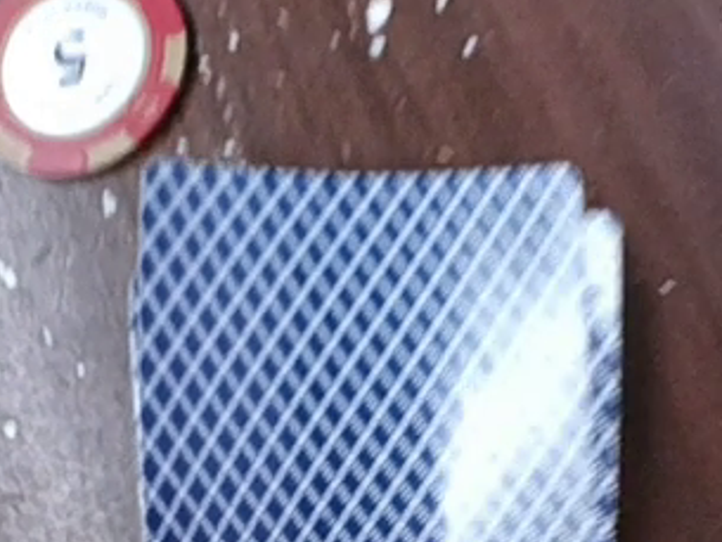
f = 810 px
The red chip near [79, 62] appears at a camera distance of 127 millimetres.
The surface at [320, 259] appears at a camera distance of 107 millimetres.
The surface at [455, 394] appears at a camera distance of 103 millimetres.
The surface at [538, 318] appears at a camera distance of 104 millimetres.
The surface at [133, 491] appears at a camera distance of 120 millimetres.
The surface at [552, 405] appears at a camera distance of 102 millimetres.
